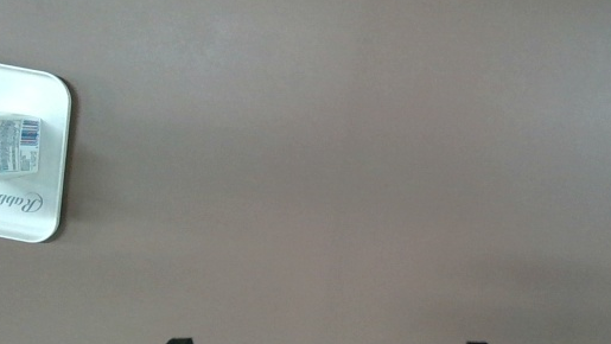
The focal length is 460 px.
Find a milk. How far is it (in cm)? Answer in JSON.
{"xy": [7, 144], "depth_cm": 54.5}
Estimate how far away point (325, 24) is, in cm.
56.1
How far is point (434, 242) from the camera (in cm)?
59.2
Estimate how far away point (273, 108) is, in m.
0.576
